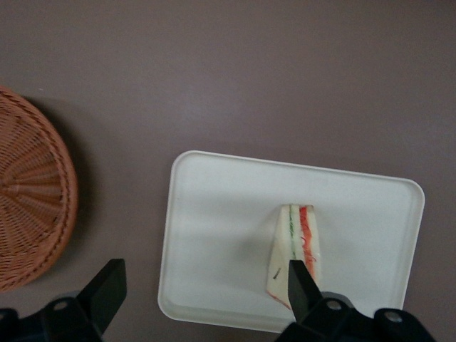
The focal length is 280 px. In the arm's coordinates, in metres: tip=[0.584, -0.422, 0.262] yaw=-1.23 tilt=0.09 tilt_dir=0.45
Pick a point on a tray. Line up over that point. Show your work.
Tray: pixel (225, 199)
Going straight down, the gripper lands at: (222, 197)
Offset right in the picture ≈ 0.004 m
Offset up in the picture ≈ -0.004 m
Picture right, in the arm's axes = (cos(yaw), sin(yaw)) = (cos(-1.23), sin(-1.23)) = (0.334, -0.942)
Picture up, in the arm's axes = (-sin(yaw), cos(yaw)) = (0.942, 0.334)
Move = offset right * picture right + offset up * picture up = 0.004 * (0.334, -0.942) + (-0.004) * (0.942, 0.334) = (-0.002, -0.005) m
New position = tip + move = (0.584, -0.422) + (-0.002, -0.005) = (0.582, -0.427) m
Distance to move = sqrt((-0.002)^2 + (-0.005)^2) = 0.005 m
Lined up already (within 0.02 m)? 0.005 < 0.02, so yes
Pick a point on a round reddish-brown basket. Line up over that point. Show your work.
Round reddish-brown basket: pixel (38, 184)
Going straight down, the gripper lands at: (222, 197)
Offset right in the picture ≈ -0.270 m
Offset up in the picture ≈ 0.023 m
Picture right, in the arm's axes = (cos(yaw), sin(yaw)) = (cos(-1.23), sin(-1.23)) = (0.334, -0.942)
Picture up, in the arm's axes = (-sin(yaw), cos(yaw)) = (0.942, 0.334)
Move = offset right * picture right + offset up * picture up = -0.270 * (0.334, -0.942) + 0.023 * (0.942, 0.334) = (-0.069, 0.262) m
New position = tip + move = (0.584, -0.422) + (-0.069, 0.262) = (0.515, -0.160) m
Distance to move = sqrt((-0.069)^2 + 0.262^2) = 0.271 m
Lined up already (within 0.02 m)? 0.271 >= 0.02, so no
